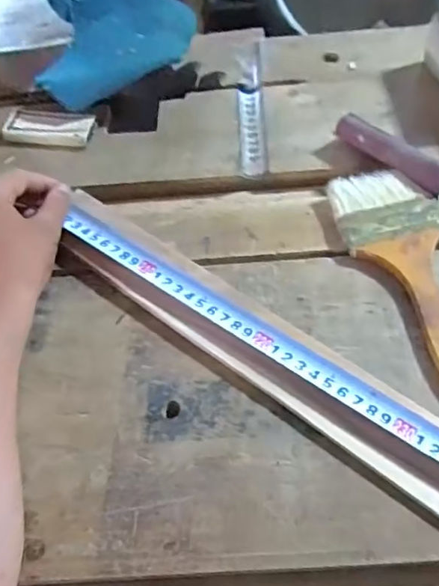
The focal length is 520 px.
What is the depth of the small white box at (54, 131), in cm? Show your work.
Opposite edges: (2, 125), (93, 132)
True size ≈ 7.9 cm
Size in the image = sqrt((93 - 2)^2 + (132 - 125)^2) = 91 px
Depth = focal length * true size / size in the image = 520 * 7.9 / 91 = 45.1 cm
